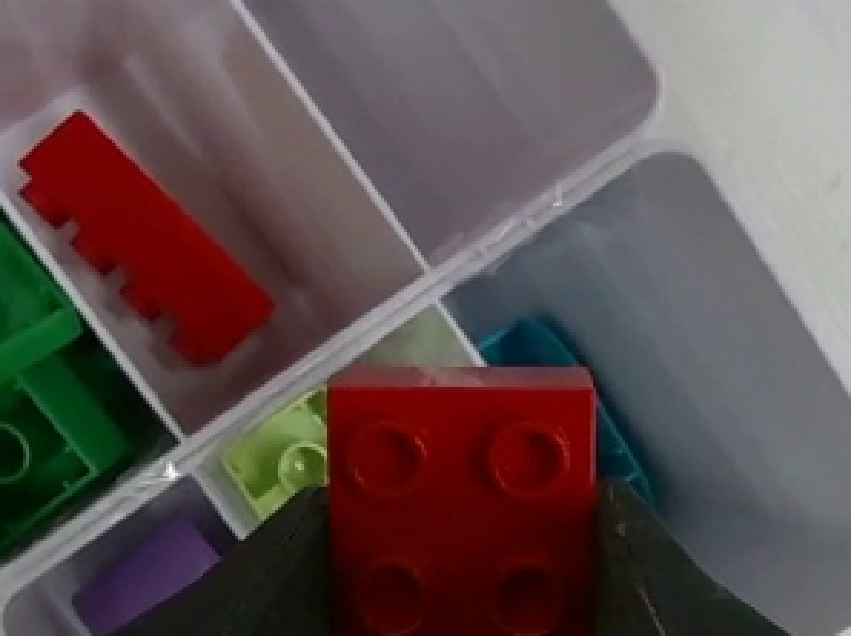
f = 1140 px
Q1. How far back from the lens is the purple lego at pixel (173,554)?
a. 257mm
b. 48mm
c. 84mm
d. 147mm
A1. a

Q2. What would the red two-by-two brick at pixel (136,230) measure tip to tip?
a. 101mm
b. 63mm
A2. b

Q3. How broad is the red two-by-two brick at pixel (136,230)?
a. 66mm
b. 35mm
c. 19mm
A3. c

